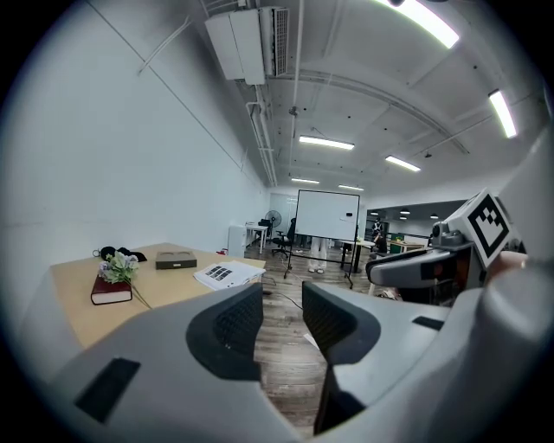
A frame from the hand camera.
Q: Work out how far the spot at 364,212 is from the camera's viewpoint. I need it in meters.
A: 5.161 m.
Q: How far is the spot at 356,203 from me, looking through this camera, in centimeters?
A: 231.7 cm.
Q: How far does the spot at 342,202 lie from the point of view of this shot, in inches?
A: 94.1 in.
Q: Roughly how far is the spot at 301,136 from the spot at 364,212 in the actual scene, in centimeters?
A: 448.6 cm.
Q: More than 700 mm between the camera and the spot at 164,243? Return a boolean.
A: True
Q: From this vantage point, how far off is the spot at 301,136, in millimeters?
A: 2427 mm.
